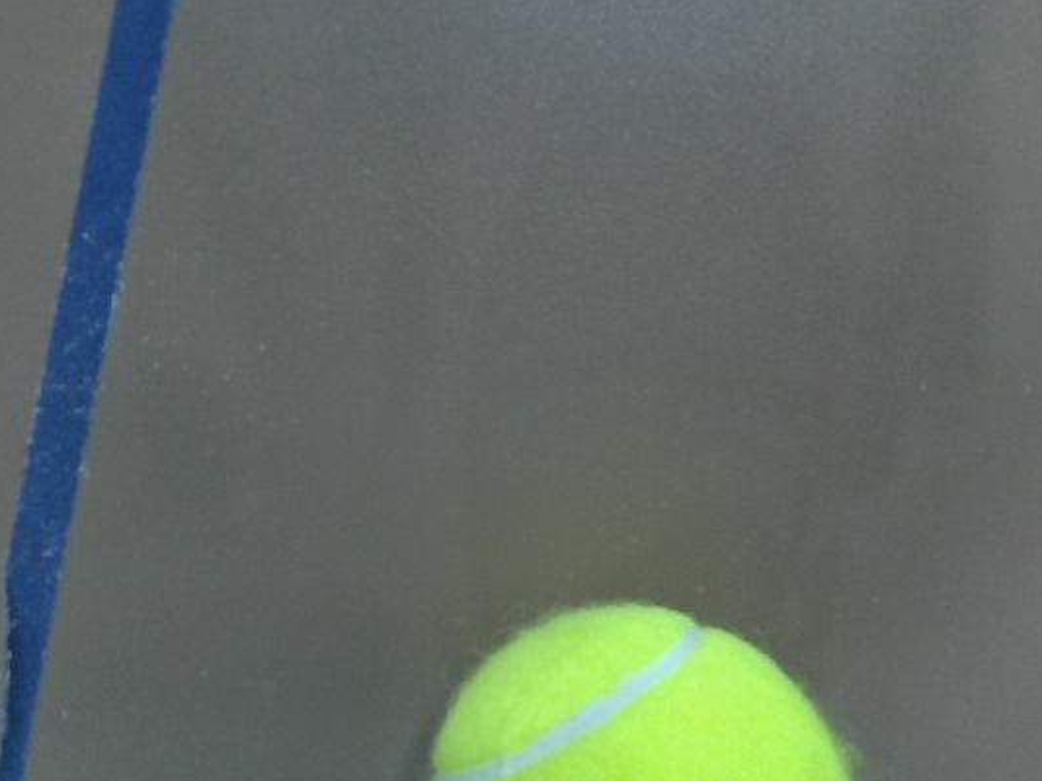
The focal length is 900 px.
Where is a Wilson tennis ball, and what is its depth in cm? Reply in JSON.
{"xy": [627, 705], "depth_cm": 12.7}
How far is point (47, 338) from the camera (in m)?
0.167
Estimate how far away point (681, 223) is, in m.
0.171
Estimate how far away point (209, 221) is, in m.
0.166
